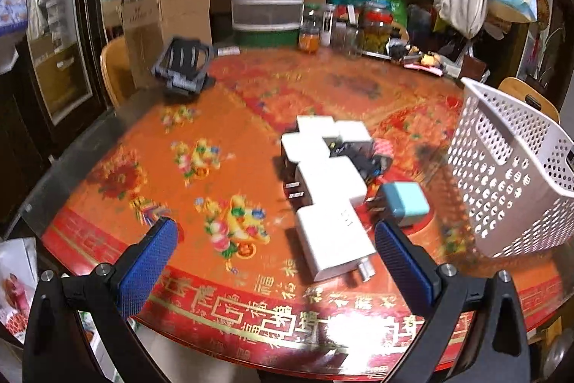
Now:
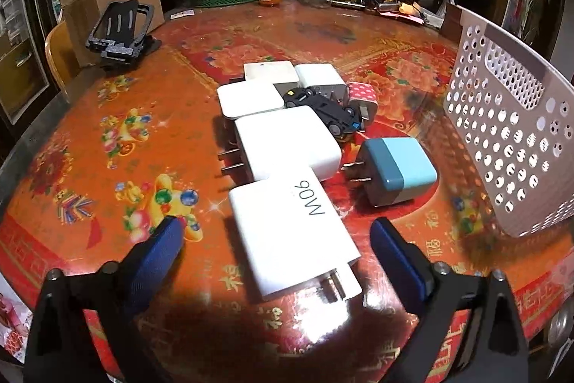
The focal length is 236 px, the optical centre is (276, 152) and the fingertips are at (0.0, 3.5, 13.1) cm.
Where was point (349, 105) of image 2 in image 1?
[373, 158]
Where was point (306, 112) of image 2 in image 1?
[345, 161]
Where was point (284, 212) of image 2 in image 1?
[333, 226]
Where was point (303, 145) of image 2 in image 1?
[344, 184]
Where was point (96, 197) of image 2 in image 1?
[176, 207]
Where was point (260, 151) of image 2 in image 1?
[316, 186]
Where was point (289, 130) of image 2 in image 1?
[334, 173]
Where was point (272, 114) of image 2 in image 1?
[323, 161]
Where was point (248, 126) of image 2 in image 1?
[307, 169]
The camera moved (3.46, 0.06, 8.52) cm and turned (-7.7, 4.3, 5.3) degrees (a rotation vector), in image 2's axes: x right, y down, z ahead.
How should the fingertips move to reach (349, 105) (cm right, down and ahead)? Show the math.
Match in image 1: (373, 158)
Lens distortion: too large to triangulate
Depth ≈ 20.7 cm
Right of the camera ≈ 6.7 cm
Down from the camera ≈ -4.3 cm
Offset = (right, down, depth) - fingertips = (6.7, -4.3, 20.7) - (0.0, 3.5, 13.1) = (6.7, -7.8, 7.6) cm
If I closed now, would that point be between the fingertips? no
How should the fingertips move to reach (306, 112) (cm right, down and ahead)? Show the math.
Match in image 1: (345, 161)
Lens distortion: too large to triangulate
Depth ≈ 17.8 cm
Right of the camera = (x - centre x) × depth / focal length = (306 - 276) × 17.8 / 236 = 2.3 cm
Down from the camera = (y - centre y) × depth / focal length = (112 - 152) × 17.8 / 236 = -3.0 cm
Offset = (right, down, depth) - fingertips = (2.3, -3.0, 17.8) - (0.0, 3.5, 13.1) = (2.3, -6.5, 4.7) cm
If I closed now, would that point be between the fingertips? no
